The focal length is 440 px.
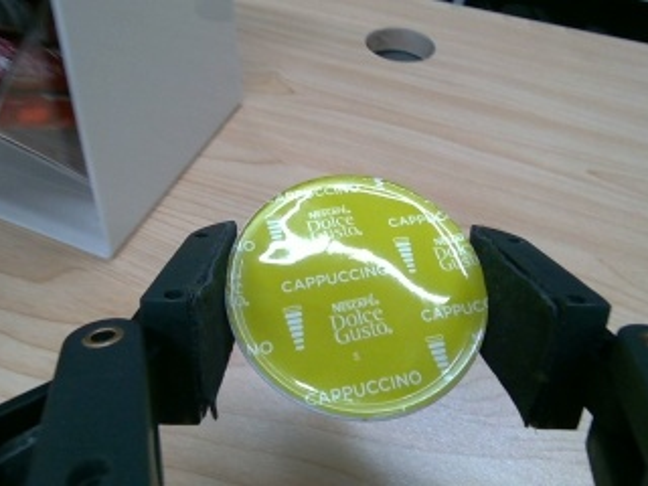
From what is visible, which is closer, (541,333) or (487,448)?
(541,333)

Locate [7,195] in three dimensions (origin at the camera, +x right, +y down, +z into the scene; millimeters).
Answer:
(-150, -23, 204)

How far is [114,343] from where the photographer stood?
6.4 centimetres

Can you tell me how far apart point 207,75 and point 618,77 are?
27.3cm

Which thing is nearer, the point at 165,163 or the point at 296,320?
the point at 296,320

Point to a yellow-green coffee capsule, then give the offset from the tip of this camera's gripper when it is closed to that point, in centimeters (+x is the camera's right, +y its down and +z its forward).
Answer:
(355, 294), offset (-0.1, 0.3, -3.2)

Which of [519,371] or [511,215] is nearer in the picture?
[519,371]

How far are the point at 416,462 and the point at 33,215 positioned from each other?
0.628 feet

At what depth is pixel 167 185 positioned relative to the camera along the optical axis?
208mm

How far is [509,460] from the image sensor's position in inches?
5.83

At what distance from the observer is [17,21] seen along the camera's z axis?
0.422 ft

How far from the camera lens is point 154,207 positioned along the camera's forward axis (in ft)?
0.674

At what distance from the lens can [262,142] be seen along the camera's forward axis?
0.239 m

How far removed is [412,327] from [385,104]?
8.36 inches

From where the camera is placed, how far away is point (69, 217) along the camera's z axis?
7.79 inches

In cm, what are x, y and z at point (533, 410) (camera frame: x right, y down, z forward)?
(3.5, 2.8, 7.5)

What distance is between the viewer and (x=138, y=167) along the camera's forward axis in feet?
0.606

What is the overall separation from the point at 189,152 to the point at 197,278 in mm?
161
